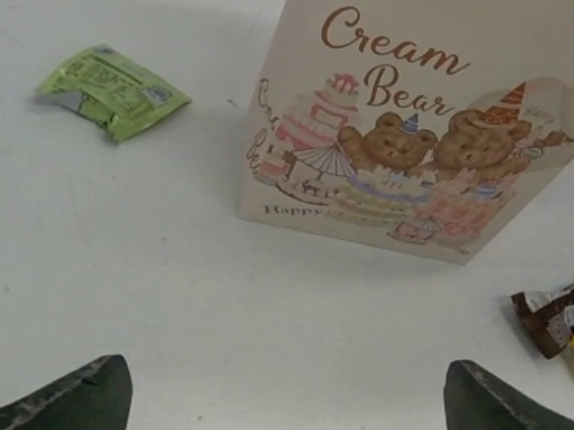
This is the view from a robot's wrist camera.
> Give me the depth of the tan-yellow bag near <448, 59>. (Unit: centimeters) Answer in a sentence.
The range from the camera to the tan-yellow bag near <448, 59> is 36.1 centimeters.
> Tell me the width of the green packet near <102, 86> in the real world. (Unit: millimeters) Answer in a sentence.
The width of the green packet near <102, 86> is 85 millimeters.
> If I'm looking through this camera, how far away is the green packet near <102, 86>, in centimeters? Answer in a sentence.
From the lens, the green packet near <102, 86> is about 47.3 centimeters away.
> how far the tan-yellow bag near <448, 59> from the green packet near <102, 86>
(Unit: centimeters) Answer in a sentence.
The tan-yellow bag near <448, 59> and the green packet near <102, 86> are 26.9 centimeters apart.
